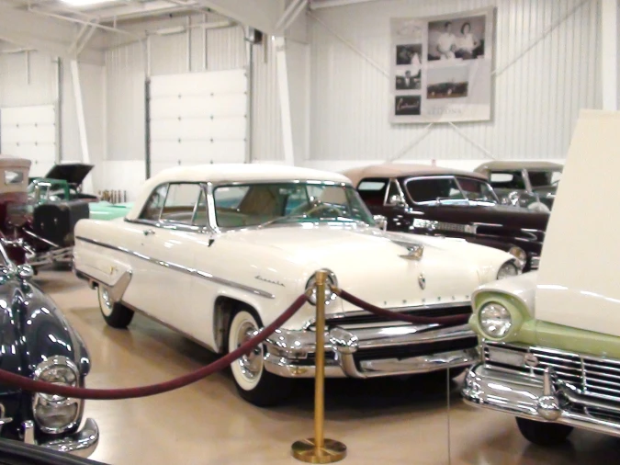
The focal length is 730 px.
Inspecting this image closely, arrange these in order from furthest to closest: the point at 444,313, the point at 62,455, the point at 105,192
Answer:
the point at 105,192
the point at 444,313
the point at 62,455

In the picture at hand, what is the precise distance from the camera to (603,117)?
4037mm

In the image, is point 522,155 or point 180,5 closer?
point 522,155

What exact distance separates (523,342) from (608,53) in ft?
30.9

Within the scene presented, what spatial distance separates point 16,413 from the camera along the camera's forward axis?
2.87 metres

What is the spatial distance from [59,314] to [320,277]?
1.34 meters

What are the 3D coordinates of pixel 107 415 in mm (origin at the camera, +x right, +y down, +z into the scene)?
(-1273, 1154, 4588)

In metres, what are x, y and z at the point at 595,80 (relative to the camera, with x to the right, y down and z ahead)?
(4.78, -2.54, 12.33)

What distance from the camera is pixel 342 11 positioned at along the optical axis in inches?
598

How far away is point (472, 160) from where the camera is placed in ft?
44.9

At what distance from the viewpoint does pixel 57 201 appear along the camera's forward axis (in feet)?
34.9

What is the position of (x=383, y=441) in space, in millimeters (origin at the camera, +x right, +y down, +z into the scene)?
(417, 1188, 4168)

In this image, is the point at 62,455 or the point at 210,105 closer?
the point at 62,455

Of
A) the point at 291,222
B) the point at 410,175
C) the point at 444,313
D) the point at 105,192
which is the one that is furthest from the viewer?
the point at 105,192

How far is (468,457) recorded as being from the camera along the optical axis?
3.93 metres

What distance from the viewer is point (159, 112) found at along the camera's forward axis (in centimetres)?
1876

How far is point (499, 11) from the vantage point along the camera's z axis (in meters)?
13.2

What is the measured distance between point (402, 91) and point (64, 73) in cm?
1100

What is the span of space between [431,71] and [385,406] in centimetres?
1032

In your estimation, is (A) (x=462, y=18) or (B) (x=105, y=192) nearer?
(A) (x=462, y=18)

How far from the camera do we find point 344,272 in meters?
4.36

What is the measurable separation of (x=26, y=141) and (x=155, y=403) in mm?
19110

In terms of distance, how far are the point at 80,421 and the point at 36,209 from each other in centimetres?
694
